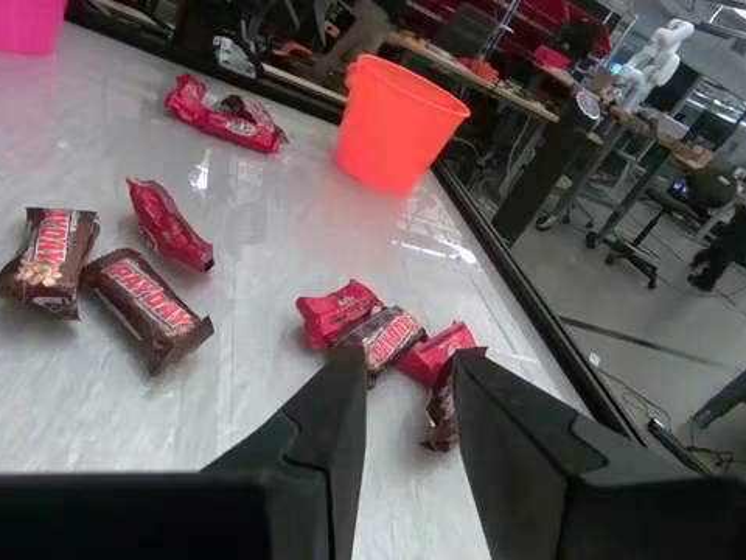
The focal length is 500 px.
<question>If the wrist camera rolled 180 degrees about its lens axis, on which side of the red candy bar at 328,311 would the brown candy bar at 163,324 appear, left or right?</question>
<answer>right</answer>
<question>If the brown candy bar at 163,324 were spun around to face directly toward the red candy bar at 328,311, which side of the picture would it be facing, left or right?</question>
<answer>right</answer>
